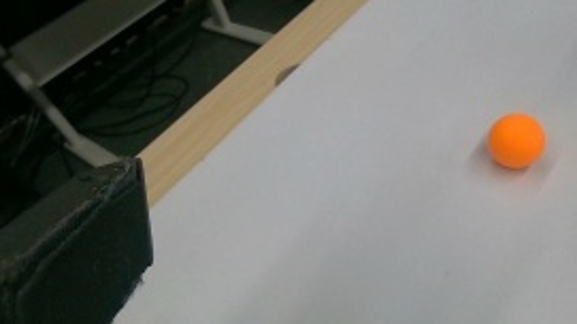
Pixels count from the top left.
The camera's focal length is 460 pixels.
The image puts the ball at a depth of 0.328 m.
The width of the ball is 0.041 m.
